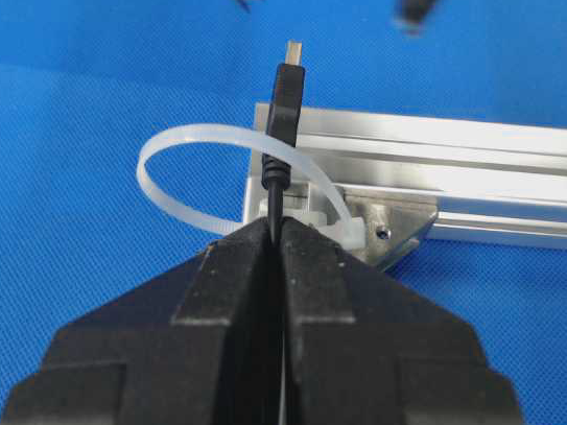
depth from camera for the spot at pixel (x=380, y=296)
Give it in centimeters. Number only. 9.8
What's the 3D distance the spot at pixel (x=380, y=296) to the spot at pixel (x=547, y=410) (centimeters)? Number only. 12.9
How far is the spot at pixel (x=151, y=424) from me, looking through this camera (centimeters)? Number only. 6.7
Please determine whether the spot at pixel (x=311, y=399) is closer to the camera than the spot at pixel (x=547, y=410). True or false? true
what is distance of the spot at pixel (x=360, y=406) to the camera
Give it in centimeters. Number only. 7.1
Report the depth value at the spot at pixel (x=73, y=64). Give it in centimeters. Number only. 26.3
